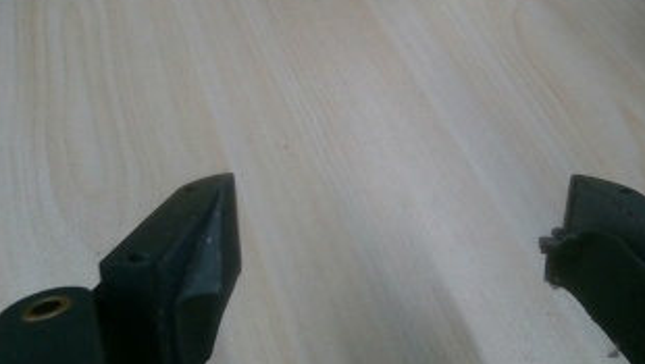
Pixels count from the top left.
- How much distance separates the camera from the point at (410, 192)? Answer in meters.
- Maybe 0.158 meters.
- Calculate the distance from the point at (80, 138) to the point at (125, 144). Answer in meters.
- Roughly 0.018 meters in a straight line.
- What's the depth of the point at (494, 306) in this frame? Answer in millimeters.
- It's 139 millimeters away.
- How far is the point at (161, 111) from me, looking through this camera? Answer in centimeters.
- The depth is 18.0 centimeters.
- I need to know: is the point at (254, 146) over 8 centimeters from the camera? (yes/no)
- Yes.
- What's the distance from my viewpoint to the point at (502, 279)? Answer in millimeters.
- Roughly 143 millimeters.
